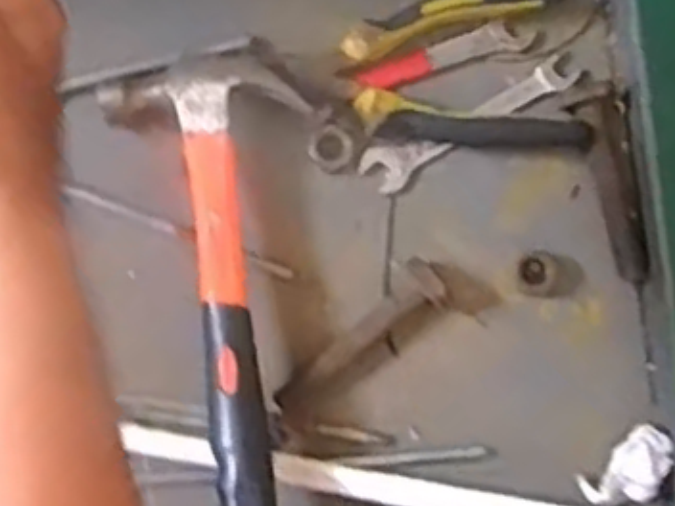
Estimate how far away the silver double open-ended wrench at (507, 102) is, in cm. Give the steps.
Edge pixels: (361, 175), (580, 66)
Physical size parallel to the image plane ≈ 14.8 cm
Apparent size = sqrt((580 - 361)^2 + (175 - 66)^2) = 245 px
Focal length ≈ 1170 px
Depth = focal length * physical size / apparent size = 1170 * 14.8 / 245 = 70.7 cm
